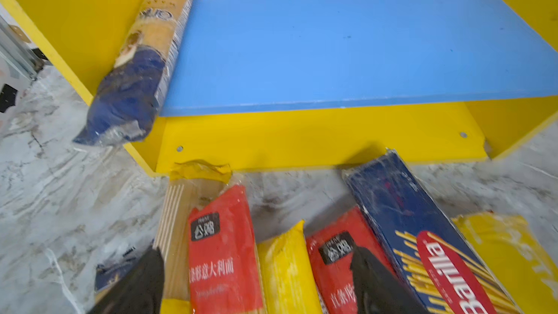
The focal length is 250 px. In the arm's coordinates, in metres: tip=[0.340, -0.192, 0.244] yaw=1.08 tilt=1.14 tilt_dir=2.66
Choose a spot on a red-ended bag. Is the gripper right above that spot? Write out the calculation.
Red-ended bag: pixel (223, 255)
Going straight down, the gripper lands at: (260, 308)
Offset right in the picture: about -0.034 m
Offset up in the picture: about 0.038 m
Picture right, in the arm's axes = (cos(yaw), sin(yaw)) = (cos(1.08), sin(1.08)) = (0.471, 0.882)
Picture up, in the arm's axes = (-sin(yaw), cos(yaw)) = (-0.882, 0.471)
Move = offset right * picture right + offset up * picture up = -0.034 * (0.471, 0.882) + 0.038 * (-0.882, 0.471) = (-0.050, -0.012) m
Target = tip + move = (0.340, -0.192) + (-0.050, -0.012) = (0.290, -0.204) m
Length of the move = sqrt((-0.050)^2 + (-0.012)^2) = 0.051 m
Lined up (within 0.02 m)? 0.051 >= 0.02, so no
